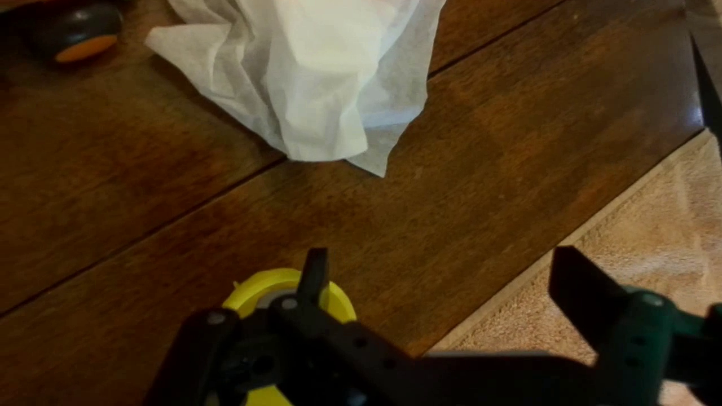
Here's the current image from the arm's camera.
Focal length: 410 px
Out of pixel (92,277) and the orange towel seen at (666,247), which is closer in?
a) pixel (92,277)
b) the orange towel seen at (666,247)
a)
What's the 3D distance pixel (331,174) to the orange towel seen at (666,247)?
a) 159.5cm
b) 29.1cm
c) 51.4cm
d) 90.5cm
b)
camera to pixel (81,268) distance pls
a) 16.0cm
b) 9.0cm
a)
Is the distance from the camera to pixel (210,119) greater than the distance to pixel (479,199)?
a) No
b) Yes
a)
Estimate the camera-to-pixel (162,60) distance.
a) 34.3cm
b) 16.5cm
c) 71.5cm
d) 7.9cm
b)
